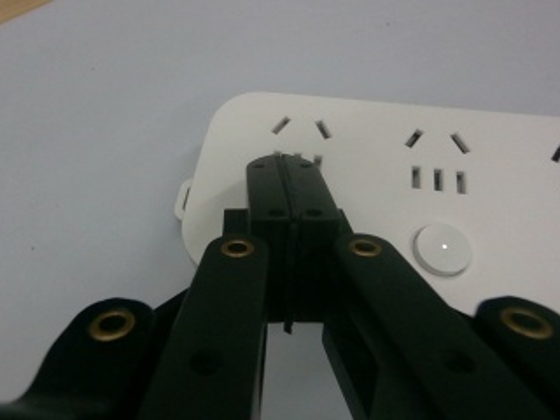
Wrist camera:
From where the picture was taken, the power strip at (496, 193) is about 11.5 centimetres away.
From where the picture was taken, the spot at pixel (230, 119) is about 12.7 centimetres away.
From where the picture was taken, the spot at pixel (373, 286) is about 6.8 centimetres away.
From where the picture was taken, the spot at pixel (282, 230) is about 8.3 centimetres away.
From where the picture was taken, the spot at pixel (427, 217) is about 11.1 centimetres away.
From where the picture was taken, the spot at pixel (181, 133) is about 16.6 centimetres away.
